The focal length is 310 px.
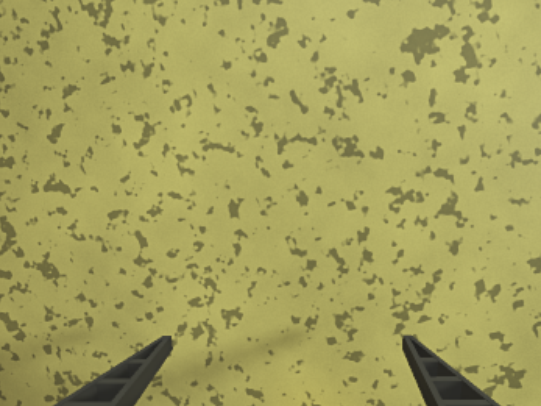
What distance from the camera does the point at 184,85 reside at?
0.500 ft

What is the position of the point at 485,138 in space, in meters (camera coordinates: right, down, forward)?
(0.093, -0.028, 0.123)

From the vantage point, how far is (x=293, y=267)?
14.7cm

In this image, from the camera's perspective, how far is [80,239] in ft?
0.562

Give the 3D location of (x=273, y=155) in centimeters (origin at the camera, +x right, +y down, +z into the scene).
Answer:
(0.3, -2.1, 14.5)

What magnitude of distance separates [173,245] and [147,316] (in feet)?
0.132

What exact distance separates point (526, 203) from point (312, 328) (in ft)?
0.369

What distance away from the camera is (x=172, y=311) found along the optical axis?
16.3 cm

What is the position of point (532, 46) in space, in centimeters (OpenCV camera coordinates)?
(10.7, -6.4, 11.6)

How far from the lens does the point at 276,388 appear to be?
0.503 feet

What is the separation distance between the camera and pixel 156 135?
0.158 m

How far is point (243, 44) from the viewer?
0.145m

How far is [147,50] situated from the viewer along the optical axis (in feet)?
0.510

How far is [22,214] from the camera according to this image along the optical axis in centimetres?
17.8

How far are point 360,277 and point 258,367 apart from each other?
0.070 meters
